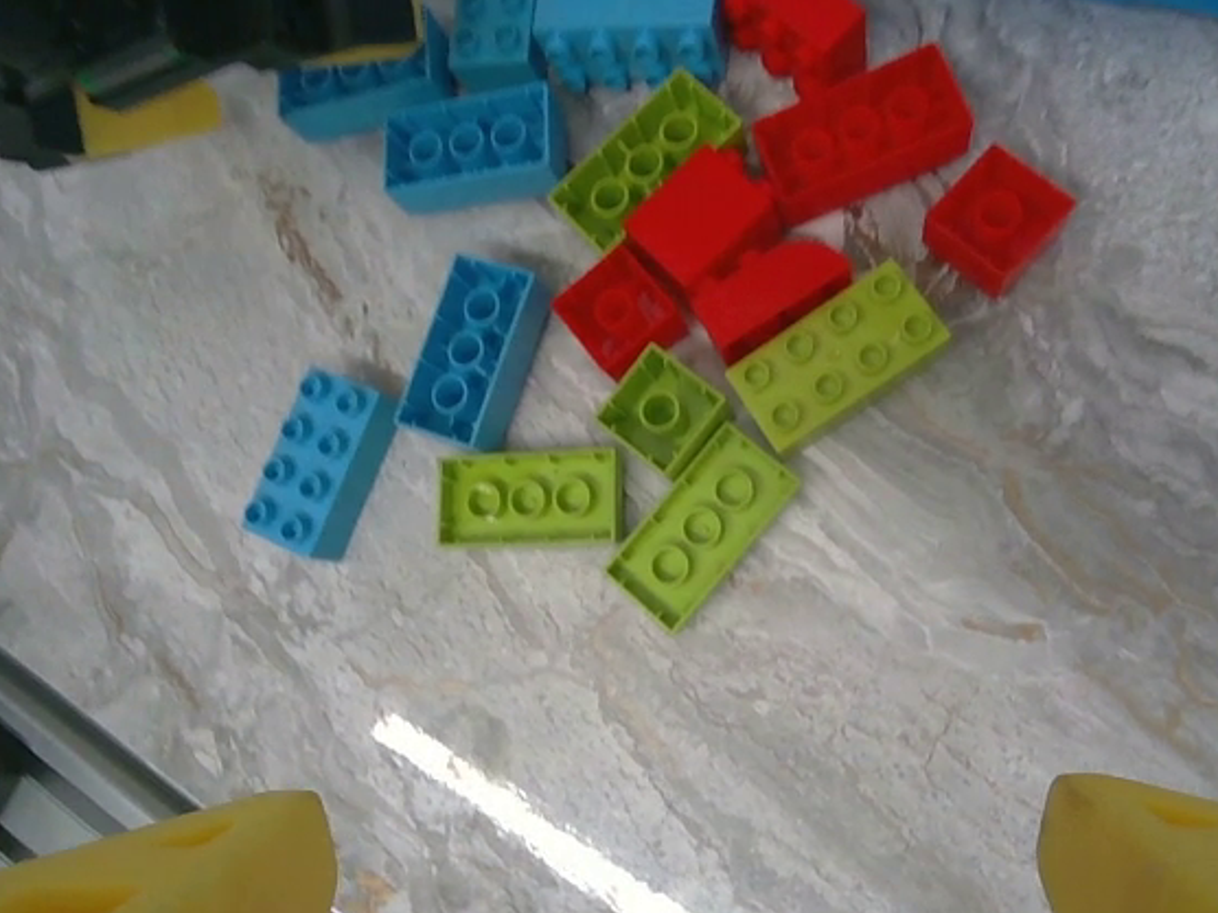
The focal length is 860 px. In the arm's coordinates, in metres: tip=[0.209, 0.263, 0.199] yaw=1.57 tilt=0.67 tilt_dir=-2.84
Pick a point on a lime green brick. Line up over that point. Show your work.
Lime green brick: pixel (732, 489)
Where the gripper would land: (817, 722)
Offset right in the image ≈ -0.023 m
Offset up in the image ≈ 0.074 m
Image right, in the arm's axes = (cos(yaw), sin(yaw)) = (cos(1.57), sin(1.57)) = (0.001, 1.000)
Image up, in the arm's axes = (-sin(yaw), cos(yaw)) = (-1.000, 0.001)
Move = offset right × image right + offset up × image up = -0.023 × (0.001, 1.000) + 0.074 × (-1.000, 0.001) = (-0.074, -0.023) m
Goal = tip + move = (0.209, 0.263) + (-0.074, -0.023) = (0.135, 0.240) m
Length of the move = √((-0.074)² + (-0.023)²) = 0.077 m
Lined up to begin with (within 0.02 m)? 0.077 ≥ 0.02, so no
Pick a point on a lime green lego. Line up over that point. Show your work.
Lime green lego: pixel (835, 357)
Where the gripper would land: (817, 722)
Offset right in the image ≈ 0.013 m
Offset up in the image ≈ 0.111 m
Image right, in the arm's axes = (cos(yaw), sin(yaw)) = (cos(1.57), sin(1.57)) = (0.001, 1.000)
Image up, in the arm's axes = (-sin(yaw), cos(yaw)) = (-1.000, 0.001)
Move = offset right × image right + offset up × image up = 0.013 × (0.001, 1.000) + 0.111 × (-1.000, 0.001) = (-0.111, 0.013) m
Goal = tip + move = (0.209, 0.263) + (-0.111, 0.013) = (0.098, 0.276) m
Length of the move = √((-0.111)² + 0.013²) = 0.112 m
Lined up to begin with (within 0.02 m)? 0.112 ≥ 0.02, so no
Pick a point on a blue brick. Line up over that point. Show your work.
Blue brick: pixel (461, 399)
Where the gripper would land: (817, 722)
Offset right in the image ≈ -0.117 m
Offset up in the image ≈ 0.111 m
Image right, in the arm's axes = (cos(yaw), sin(yaw)) = (cos(1.57), sin(1.57)) = (0.001, 1.000)
Image up, in the arm's axes = (-sin(yaw), cos(yaw)) = (-1.000, 0.001)
Move = offset right × image right + offset up × image up = -0.117 × (0.001, 1.000) + 0.111 × (-1.000, 0.001) = (-0.111, -0.117) m
Goal = tip + move = (0.209, 0.263) + (-0.111, -0.117) = (0.098, 0.146) m
Length of the move = √((-0.111)² + (-0.117)²) = 0.161 m
Lined up to begin with (within 0.02 m)? 0.161 ≥ 0.02, so no
